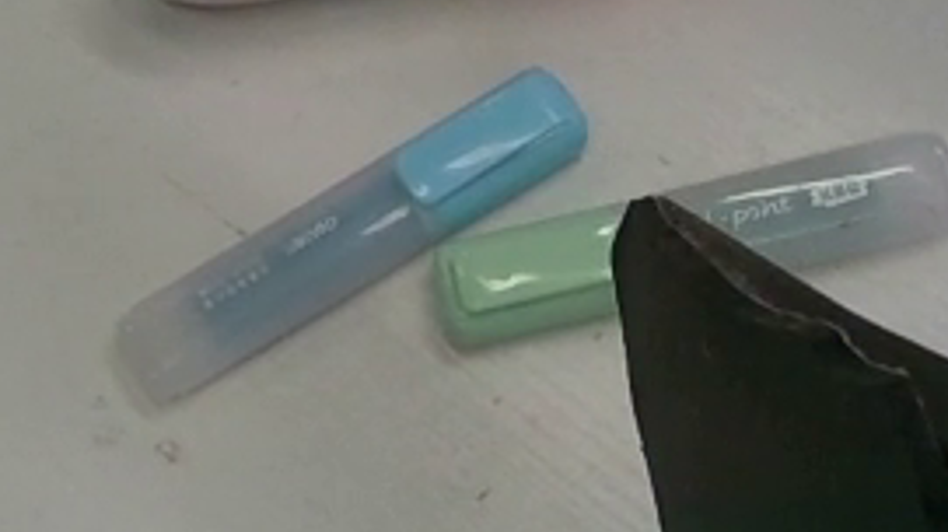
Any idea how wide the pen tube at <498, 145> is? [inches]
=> 0.9 inches
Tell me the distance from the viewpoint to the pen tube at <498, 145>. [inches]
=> 12.4 inches
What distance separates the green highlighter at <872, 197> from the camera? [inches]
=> 11.8 inches
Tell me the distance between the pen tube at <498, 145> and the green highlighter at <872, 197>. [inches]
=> 3.3 inches
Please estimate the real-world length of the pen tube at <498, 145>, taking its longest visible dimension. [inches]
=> 4.7 inches
